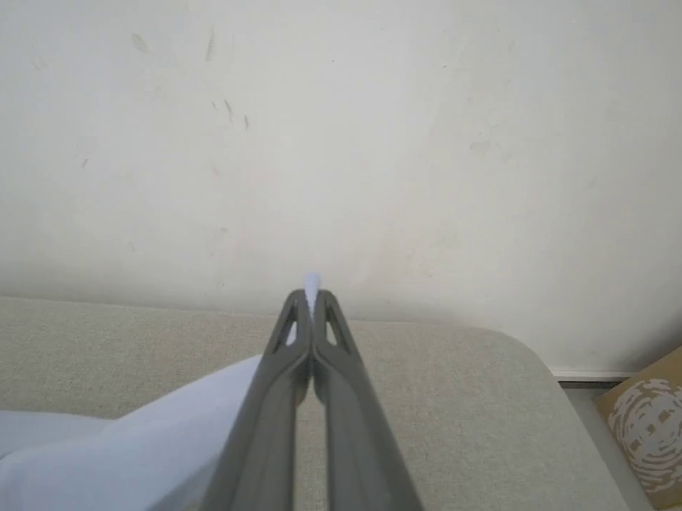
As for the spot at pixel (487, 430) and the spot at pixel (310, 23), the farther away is the spot at pixel (487, 430).
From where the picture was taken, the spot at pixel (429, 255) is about 52.4 centimeters away.
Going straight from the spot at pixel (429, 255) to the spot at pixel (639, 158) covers 27.7 centimeters.
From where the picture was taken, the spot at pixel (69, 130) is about 33.6 centimeters away.
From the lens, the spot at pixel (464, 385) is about 42.8 centimeters away.
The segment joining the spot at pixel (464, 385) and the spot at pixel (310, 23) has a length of 41.7 centimeters.
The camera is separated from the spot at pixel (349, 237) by 48.1 centimeters.
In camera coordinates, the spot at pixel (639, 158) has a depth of 44.4 centimeters.
